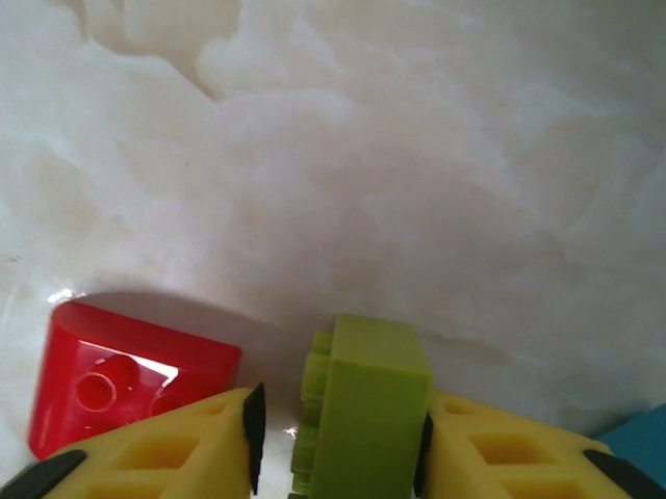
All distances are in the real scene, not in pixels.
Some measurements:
The distance separating the spot at (399, 177) and the spot at (568, 384) is roughly 7.0 cm.
Relative to the camera, the spot at (323, 352) sits at a depth of 8.9 cm.
The spot at (568, 384) has a depth from the camera of 10.6 cm.
A string stretched from the spot at (49, 301) to the spot at (323, 352) would measure 7.5 cm.
The depth of the spot at (454, 53) is 9.8 cm.
The z-distance from the camera to the spot at (9, 340) is 10.7 cm.
The depth of the spot at (49, 301) is 10.6 cm.
distance from the spot at (456, 67) to the spot at (454, 53) is roughly 0.3 cm
